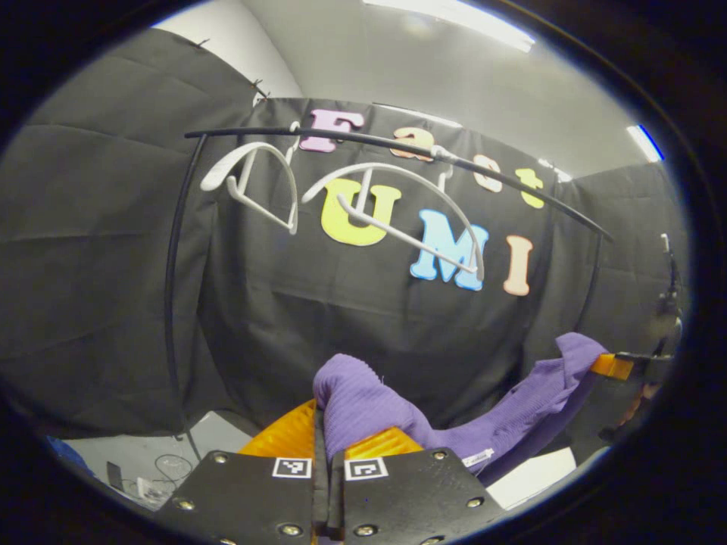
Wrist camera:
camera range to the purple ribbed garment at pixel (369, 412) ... 9.6 centimetres.
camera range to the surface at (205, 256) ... 93.9 centimetres.
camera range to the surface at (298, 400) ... 101.2 centimetres.
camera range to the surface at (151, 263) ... 66.4 centimetres.
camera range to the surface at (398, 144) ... 34.6 centimetres.
